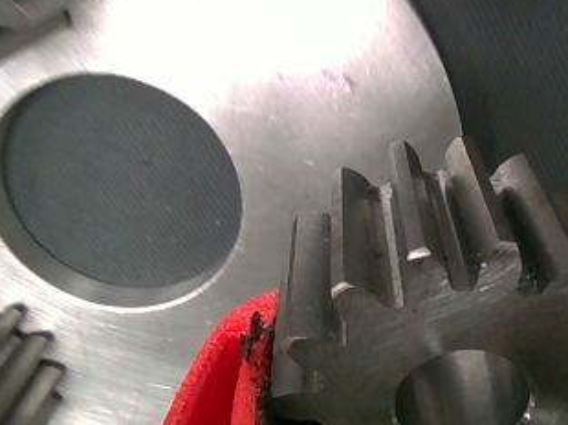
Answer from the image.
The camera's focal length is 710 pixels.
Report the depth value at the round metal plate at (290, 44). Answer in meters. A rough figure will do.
0.13 meters

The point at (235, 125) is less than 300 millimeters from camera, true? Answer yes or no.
Yes

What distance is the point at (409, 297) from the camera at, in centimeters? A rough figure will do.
7 centimeters

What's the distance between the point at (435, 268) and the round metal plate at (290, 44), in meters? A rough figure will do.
0.07 meters

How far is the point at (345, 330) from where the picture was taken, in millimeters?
76 millimeters

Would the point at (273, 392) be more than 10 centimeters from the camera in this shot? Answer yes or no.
No

